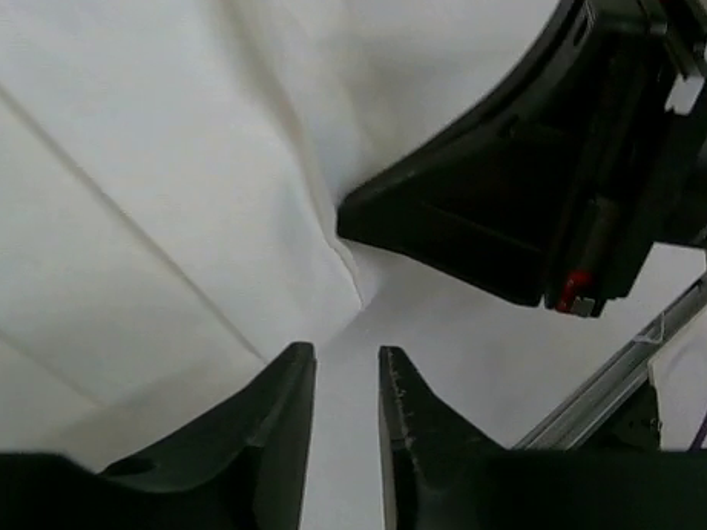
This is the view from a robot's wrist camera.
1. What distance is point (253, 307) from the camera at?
From the viewpoint of this photo, point (253, 307) is 10.9 inches away.
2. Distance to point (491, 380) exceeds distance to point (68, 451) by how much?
The depth of point (491, 380) minus the depth of point (68, 451) comes out to 6.6 inches.
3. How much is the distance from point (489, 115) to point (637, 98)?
Taking depth into account, point (489, 115) and point (637, 98) are 2.0 inches apart.
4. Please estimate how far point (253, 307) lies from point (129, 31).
The actual distance between point (253, 307) and point (129, 31) is close to 4.9 inches.
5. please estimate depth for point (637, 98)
From the viewpoint of this photo, point (637, 98) is 6.8 inches away.
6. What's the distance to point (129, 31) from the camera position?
The depth at point (129, 31) is 9.3 inches.
